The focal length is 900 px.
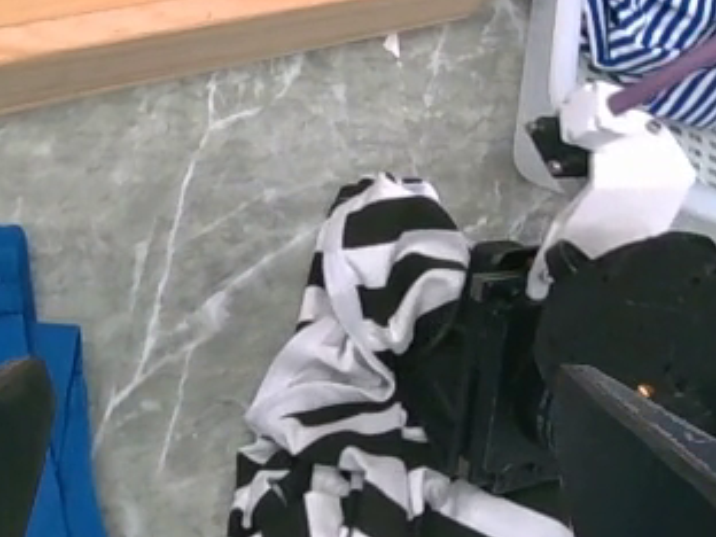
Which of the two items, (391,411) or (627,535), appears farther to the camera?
(391,411)

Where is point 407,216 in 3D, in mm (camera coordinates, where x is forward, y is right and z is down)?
(422, 23, -24)

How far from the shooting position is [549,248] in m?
0.313

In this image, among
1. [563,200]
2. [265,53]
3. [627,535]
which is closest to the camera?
[627,535]

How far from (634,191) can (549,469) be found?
120mm

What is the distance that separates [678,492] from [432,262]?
12.46 inches

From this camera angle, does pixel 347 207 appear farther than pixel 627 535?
Yes

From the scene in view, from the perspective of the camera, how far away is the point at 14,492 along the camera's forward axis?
0.132 metres

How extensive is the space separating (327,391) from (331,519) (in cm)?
6.0

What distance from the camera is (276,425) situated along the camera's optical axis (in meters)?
0.403

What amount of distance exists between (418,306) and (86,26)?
0.627ft

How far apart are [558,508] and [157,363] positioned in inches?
7.48

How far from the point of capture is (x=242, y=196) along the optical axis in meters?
0.452

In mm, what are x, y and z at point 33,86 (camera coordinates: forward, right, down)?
(401, -146, -82)

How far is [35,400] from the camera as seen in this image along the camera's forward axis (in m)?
0.141

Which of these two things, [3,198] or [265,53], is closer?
[3,198]

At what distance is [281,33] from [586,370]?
34.9cm

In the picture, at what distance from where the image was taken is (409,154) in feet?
1.628

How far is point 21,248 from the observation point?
37.9cm

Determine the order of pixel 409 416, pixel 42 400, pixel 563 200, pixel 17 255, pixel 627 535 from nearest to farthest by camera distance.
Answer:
pixel 627 535, pixel 42 400, pixel 17 255, pixel 409 416, pixel 563 200

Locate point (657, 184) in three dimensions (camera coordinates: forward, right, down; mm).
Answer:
(324, 107, -30)

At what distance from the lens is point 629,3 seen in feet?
1.687

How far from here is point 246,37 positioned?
44.3 centimetres
